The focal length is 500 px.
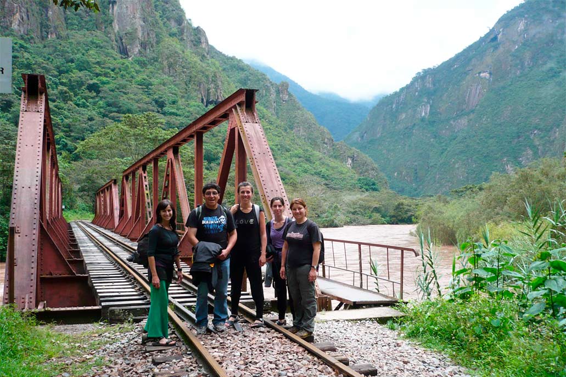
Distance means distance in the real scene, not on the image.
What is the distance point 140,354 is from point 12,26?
297 feet

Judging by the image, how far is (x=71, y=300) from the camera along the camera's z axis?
7.61 metres

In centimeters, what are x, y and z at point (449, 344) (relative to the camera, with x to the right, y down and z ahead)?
(169, 158, 505)

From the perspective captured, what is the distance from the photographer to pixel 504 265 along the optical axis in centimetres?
571

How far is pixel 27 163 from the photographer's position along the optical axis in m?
6.89

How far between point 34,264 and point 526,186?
815 inches

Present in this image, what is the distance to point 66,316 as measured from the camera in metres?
5.77

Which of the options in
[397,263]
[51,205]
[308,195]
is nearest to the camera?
[51,205]

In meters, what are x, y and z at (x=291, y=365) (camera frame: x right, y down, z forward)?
(0.06, 1.39, 3.92)

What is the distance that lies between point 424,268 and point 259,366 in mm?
3866

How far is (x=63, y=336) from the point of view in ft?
16.7

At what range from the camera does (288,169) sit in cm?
7794

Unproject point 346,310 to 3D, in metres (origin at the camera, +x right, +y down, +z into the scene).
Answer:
(0.85, 1.64, 6.68)

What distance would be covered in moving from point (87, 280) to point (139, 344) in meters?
3.81

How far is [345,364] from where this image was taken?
13.1 feet

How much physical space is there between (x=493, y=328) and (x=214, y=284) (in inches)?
110

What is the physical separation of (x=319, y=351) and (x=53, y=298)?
503 cm

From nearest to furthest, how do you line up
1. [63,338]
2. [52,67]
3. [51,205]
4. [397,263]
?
[63,338] → [51,205] → [397,263] → [52,67]

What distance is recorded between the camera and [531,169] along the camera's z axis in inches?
894

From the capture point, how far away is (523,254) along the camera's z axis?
6707 mm

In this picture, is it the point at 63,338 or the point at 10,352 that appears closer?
the point at 10,352

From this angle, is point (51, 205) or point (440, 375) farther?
point (51, 205)

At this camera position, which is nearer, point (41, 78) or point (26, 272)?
point (26, 272)
